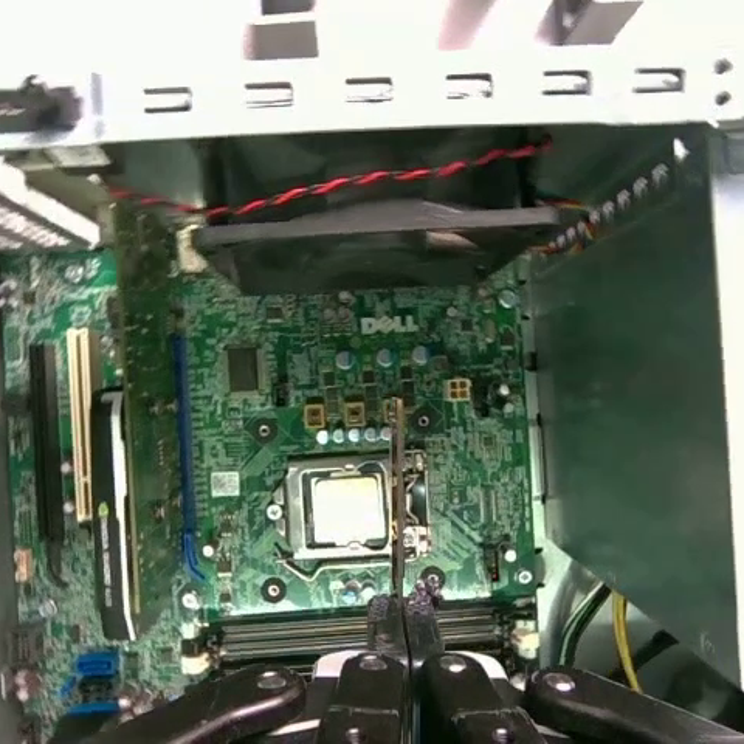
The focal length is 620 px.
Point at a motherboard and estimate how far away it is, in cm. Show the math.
Position in the image: (200, 425)
Opposite edges: (12, 475), (529, 468)
Span in pixels = √((529 − 12)² + (475 − 468)²) = 517 px
True span ≈ 24.4 cm
Distance = focal length × true span ÷ span in pixels = 620 × 24.4 ÷ 517 = 29.3 cm
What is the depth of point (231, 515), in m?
0.29
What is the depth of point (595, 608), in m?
0.28
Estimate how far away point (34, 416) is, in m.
0.28
